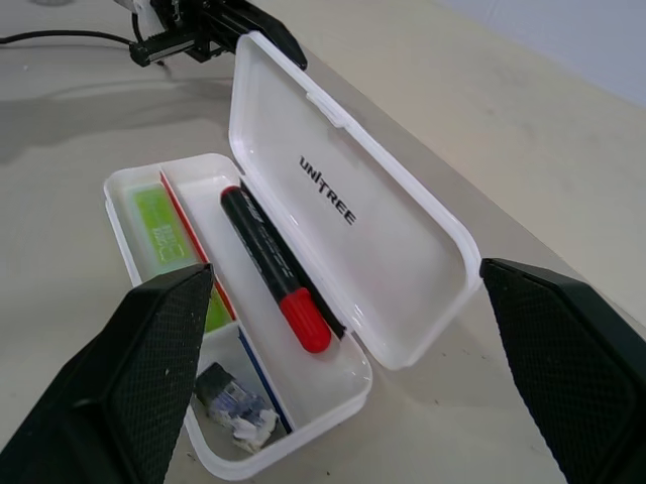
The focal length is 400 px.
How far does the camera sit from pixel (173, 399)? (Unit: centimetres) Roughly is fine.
7 cm

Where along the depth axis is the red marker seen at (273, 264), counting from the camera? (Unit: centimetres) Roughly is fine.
23 cm

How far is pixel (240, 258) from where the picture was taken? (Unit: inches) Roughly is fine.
10 in

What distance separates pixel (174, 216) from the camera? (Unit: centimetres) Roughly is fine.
24 cm

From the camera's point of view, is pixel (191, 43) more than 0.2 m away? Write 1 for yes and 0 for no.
1

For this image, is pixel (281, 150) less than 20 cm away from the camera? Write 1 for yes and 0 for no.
0

